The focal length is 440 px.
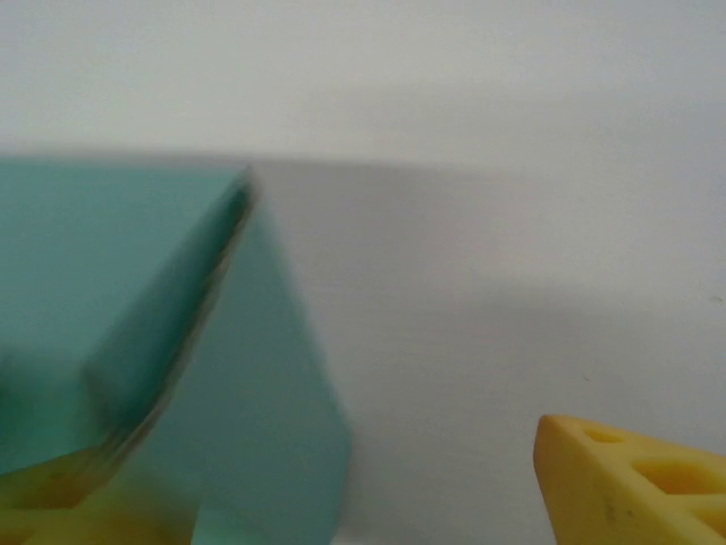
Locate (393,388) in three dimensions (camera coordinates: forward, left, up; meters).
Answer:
(0.145, -0.009, -0.038)

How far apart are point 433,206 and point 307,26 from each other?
12.8 centimetres

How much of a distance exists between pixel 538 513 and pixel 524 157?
126 mm

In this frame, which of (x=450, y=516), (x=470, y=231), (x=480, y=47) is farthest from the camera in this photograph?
(x=480, y=47)

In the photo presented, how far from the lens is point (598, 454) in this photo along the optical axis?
7.2 cm

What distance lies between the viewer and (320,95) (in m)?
0.205

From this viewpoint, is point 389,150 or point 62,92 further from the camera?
point 62,92

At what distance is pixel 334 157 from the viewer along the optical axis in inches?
7.44

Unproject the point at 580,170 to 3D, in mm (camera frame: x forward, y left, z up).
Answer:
(169, -83, 39)

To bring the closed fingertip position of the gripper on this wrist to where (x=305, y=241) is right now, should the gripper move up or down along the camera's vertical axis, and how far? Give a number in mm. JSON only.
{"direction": "up", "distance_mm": 48}

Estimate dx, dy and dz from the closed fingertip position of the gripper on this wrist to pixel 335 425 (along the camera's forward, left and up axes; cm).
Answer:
(3.3, 1.0, -0.8)

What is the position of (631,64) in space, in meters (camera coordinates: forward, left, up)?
(0.187, -0.113, 0.089)

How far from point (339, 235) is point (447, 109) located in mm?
75

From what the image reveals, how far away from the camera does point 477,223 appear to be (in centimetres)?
16.6

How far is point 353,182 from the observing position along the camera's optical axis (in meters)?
0.182

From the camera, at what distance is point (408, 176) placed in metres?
0.180

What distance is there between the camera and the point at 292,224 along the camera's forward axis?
0.178 metres

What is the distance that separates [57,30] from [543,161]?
0.284m

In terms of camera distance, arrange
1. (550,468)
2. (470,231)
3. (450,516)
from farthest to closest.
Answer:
1. (470,231)
2. (450,516)
3. (550,468)

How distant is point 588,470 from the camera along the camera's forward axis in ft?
0.244

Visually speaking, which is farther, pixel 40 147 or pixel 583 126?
pixel 40 147

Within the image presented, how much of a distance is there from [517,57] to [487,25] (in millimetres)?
26

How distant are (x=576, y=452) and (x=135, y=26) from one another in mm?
294

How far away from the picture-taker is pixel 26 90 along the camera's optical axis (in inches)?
9.40

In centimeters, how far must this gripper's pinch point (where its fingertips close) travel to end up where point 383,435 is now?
4.9

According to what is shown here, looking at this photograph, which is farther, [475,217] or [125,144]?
[125,144]

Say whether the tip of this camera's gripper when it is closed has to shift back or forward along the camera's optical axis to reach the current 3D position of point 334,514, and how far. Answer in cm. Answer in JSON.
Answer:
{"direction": "forward", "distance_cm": 3.4}
